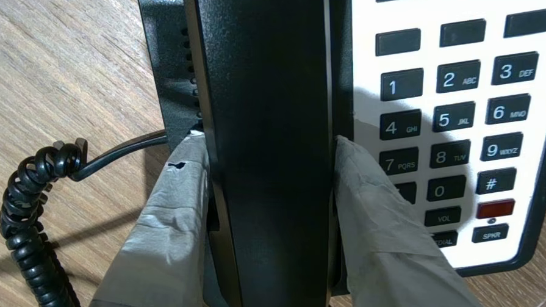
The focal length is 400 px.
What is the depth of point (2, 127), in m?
0.191
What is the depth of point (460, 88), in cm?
13.0
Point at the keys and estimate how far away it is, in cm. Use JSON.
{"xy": [458, 114], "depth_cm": 13.4}
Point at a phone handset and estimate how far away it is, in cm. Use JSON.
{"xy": [263, 96], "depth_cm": 12.2}
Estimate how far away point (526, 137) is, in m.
0.139
